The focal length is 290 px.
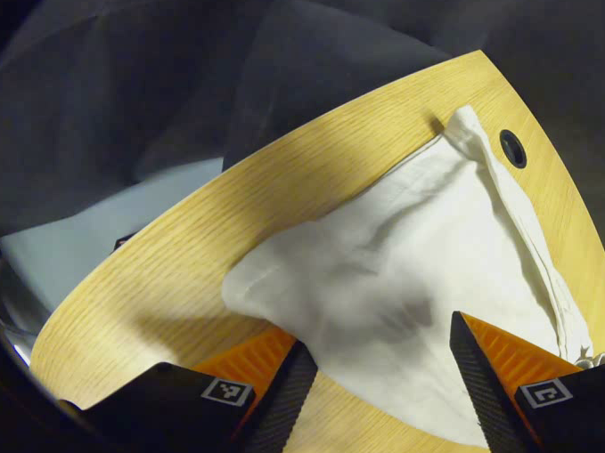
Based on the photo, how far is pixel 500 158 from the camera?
25.0cm

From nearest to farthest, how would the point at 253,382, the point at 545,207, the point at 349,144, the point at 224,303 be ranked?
1. the point at 253,382
2. the point at 224,303
3. the point at 349,144
4. the point at 545,207

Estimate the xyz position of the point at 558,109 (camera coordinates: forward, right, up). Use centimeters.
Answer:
(23.3, 33.1, 17.7)

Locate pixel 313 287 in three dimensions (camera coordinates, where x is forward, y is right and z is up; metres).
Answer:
(0.143, 0.004, -0.036)

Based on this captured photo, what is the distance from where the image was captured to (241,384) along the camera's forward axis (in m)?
0.083

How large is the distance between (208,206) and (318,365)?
11.0cm

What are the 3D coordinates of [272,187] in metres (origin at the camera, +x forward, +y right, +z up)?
(0.164, -0.018, 0.025)

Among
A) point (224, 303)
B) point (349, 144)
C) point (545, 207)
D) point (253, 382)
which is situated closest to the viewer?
point (253, 382)

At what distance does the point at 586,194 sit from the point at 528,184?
170 mm

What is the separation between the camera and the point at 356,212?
0.165 meters

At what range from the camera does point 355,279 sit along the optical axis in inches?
5.83

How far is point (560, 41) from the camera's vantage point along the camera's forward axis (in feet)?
0.515

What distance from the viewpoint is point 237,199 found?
0.510ft

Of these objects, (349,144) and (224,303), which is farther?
(349,144)

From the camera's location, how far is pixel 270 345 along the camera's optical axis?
124 mm

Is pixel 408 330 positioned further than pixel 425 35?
No

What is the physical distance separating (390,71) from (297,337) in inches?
16.61

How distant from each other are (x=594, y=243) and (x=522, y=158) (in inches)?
10.30

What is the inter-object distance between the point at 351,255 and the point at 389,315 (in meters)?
0.044

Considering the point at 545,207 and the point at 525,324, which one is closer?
the point at 525,324

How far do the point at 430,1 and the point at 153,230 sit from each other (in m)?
0.440

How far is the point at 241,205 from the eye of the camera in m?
0.156

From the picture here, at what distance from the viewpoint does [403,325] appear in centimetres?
14.8
